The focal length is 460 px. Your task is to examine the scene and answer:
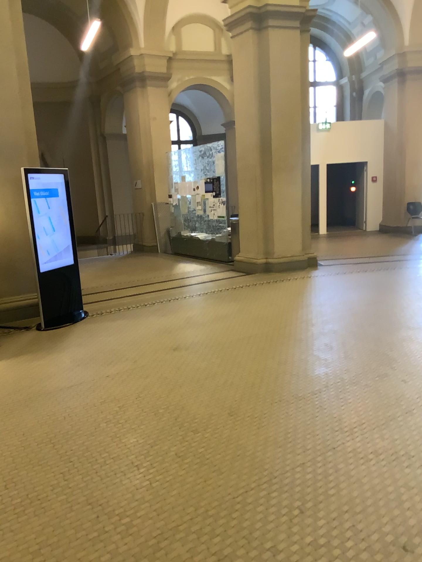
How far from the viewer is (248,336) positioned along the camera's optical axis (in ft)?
15.4

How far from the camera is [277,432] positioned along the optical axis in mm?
2844

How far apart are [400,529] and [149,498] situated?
1.16 meters

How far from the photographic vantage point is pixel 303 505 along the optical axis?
2189 mm

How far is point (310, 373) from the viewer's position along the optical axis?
146 inches

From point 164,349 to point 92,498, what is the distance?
2.15m

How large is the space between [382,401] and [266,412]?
0.81 meters

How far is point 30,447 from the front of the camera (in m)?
2.82

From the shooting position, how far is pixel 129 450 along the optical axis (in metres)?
2.74

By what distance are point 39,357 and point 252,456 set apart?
2558mm

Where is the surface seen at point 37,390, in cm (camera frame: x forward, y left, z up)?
(364, 135, -91)

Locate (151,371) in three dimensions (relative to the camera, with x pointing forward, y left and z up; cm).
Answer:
(392, 49, -81)

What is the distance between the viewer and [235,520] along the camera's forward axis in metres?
2.12

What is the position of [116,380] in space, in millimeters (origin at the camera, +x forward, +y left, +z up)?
(3770, 759, -853)

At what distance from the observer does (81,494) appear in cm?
236

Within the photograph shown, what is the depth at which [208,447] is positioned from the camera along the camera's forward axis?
8.91ft
